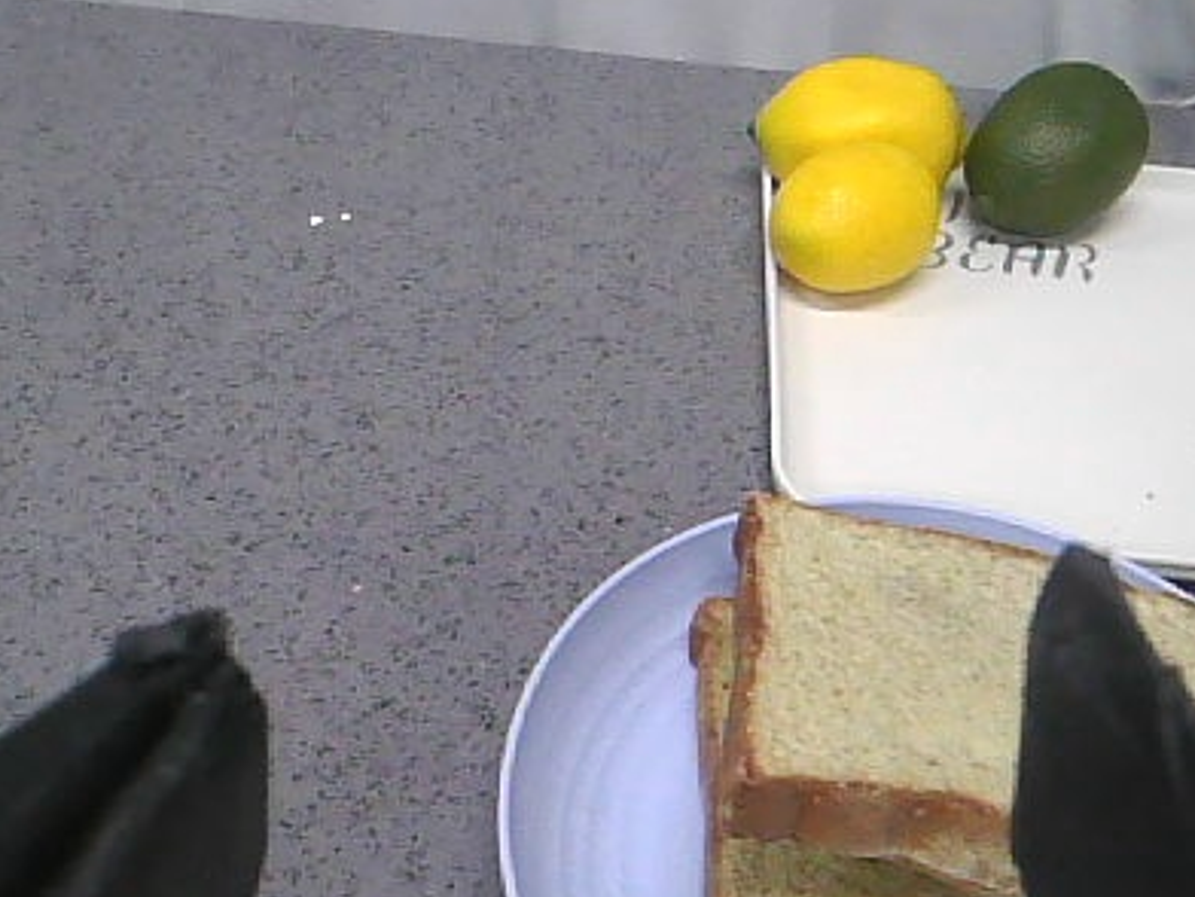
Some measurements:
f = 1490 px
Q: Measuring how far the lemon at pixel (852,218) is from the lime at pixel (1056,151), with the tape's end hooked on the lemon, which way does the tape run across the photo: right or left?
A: Right
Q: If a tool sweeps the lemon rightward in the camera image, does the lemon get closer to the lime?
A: Yes
